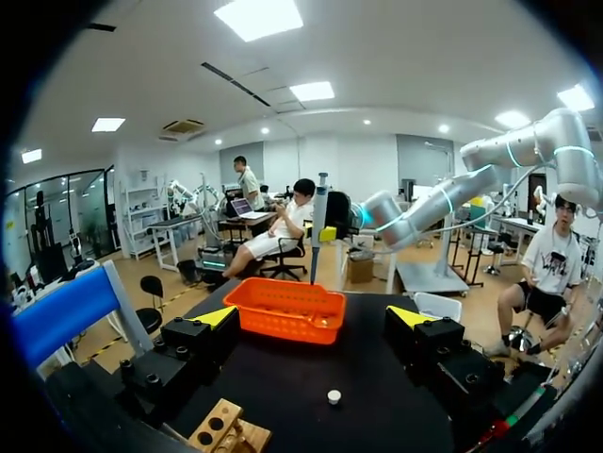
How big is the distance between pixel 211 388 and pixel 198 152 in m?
6.31

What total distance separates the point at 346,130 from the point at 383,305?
4872 mm

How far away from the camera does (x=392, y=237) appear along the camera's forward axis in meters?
0.55

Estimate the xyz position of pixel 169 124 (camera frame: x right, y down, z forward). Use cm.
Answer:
(-270.2, -213.9, 265.4)

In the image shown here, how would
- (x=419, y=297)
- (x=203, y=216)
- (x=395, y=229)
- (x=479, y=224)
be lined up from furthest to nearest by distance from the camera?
(x=203, y=216) > (x=479, y=224) > (x=419, y=297) > (x=395, y=229)

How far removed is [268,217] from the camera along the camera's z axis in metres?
2.52

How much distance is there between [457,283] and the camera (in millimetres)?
1757

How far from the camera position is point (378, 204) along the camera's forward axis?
0.55 metres

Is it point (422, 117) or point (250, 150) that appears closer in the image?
point (422, 117)

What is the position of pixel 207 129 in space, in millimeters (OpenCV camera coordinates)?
(-2318, -2396, 3614)

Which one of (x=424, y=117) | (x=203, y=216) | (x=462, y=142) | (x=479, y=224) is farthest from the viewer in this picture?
(x=462, y=142)

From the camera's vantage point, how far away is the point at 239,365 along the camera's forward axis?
0.34 meters

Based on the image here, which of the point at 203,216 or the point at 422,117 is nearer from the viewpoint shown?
the point at 203,216

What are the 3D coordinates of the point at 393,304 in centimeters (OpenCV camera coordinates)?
(25.5, 21.1, 55.6)

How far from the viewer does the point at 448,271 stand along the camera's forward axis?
207.7 cm

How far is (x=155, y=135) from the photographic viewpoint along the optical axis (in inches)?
115.88

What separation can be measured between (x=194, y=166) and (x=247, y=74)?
13.354 ft

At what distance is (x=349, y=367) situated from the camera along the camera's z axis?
343mm

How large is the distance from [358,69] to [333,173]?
3.13 m

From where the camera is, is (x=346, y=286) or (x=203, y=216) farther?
(x=203, y=216)

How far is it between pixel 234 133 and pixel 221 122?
2.345ft

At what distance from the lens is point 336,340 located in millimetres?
431

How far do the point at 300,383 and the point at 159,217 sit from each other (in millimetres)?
5094
